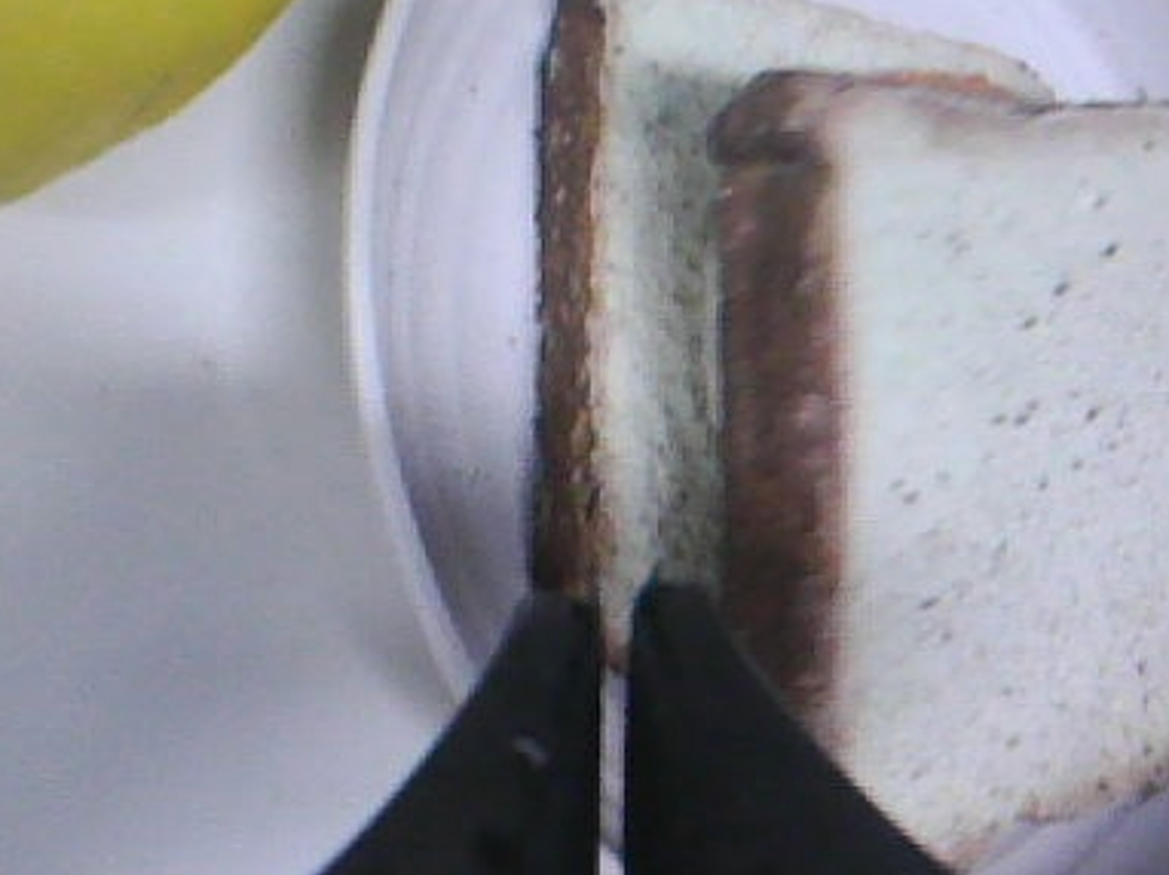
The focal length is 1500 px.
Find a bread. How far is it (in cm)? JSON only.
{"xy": [1054, 347], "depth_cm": 20.2}
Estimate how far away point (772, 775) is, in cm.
8.8
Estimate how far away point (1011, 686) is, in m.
0.203
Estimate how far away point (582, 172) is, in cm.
20.4
